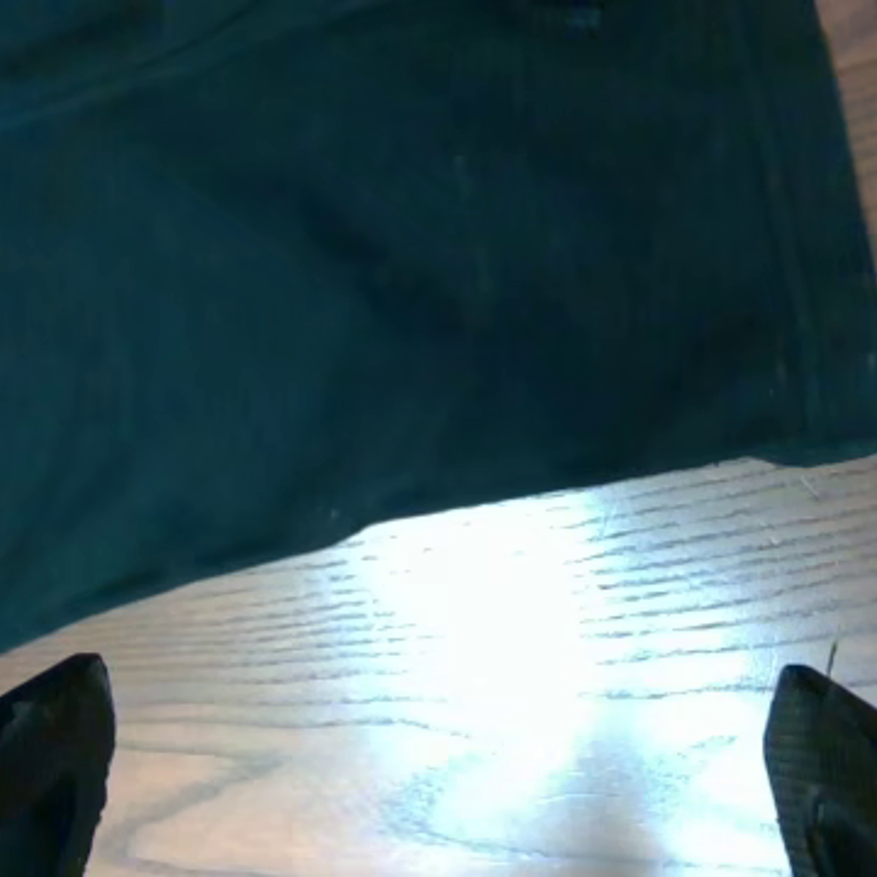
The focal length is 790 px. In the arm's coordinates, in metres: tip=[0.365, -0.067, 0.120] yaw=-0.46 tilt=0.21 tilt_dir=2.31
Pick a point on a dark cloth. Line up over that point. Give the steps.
Dark cloth: pixel (169, 288)
Where the gripper would land: (540, 401)
Offset right in the image ≈ -0.109 m
Offset up in the image ≈ 0.026 m
Image right, in the arm's axes = (cos(yaw), sin(yaw)) = (cos(-0.46), sin(-0.46)) = (0.896, -0.444)
Image up, in the arm's axes = (-sin(yaw), cos(yaw)) = (0.444, 0.896)
Move = offset right · image right + offset up · image up = -0.109 · (0.896, -0.444) + 0.026 · (0.444, 0.896) = (-0.086, 0.072) m
Target = tip + move = (0.365, -0.067) + (-0.086, 0.072) = (0.279, 0.005) m
Length of the move = √((-0.086)² + 0.072²) = 0.112 m
Lined up already (within 0.02 m)? 0.112 ≥ 0.02, so no
